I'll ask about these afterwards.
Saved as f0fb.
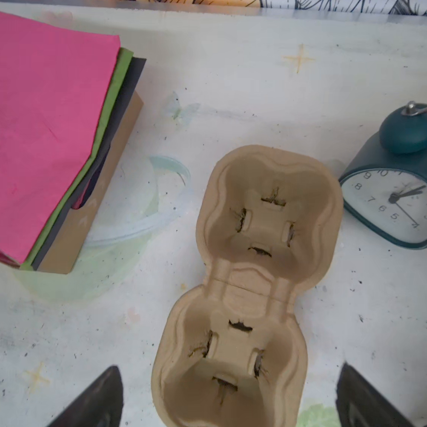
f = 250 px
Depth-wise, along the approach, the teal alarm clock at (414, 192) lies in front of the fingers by 0.11 m.
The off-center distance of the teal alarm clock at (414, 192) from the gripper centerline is 0.14 m to the right.
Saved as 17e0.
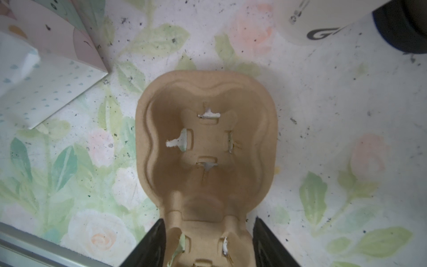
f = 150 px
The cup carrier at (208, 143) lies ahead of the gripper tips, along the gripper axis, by 0.07 m.
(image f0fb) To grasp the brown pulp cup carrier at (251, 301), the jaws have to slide right.
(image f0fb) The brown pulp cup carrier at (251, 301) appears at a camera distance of 0.18 m.
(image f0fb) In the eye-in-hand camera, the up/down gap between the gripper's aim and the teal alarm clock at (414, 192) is 0.03 m up.
